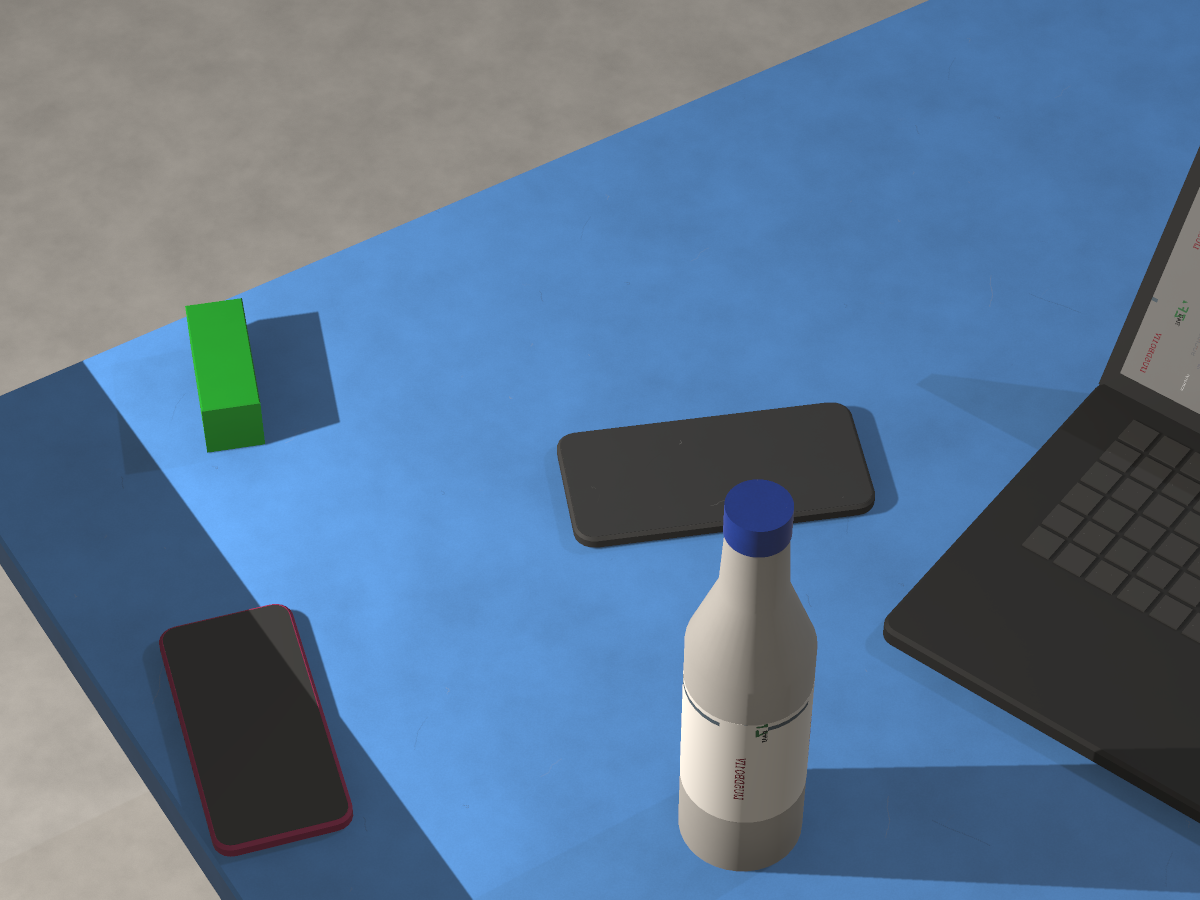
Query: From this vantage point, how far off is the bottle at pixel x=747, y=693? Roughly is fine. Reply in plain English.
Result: The camera is separated from the bottle at pixel x=747, y=693 by 5 feet.
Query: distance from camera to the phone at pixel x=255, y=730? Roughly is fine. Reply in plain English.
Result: From the lens, the phone at pixel x=255, y=730 is about 5 feet away.
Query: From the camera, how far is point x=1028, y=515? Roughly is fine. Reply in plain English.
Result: The picture puts point x=1028, y=515 at a depth of 5 feet.
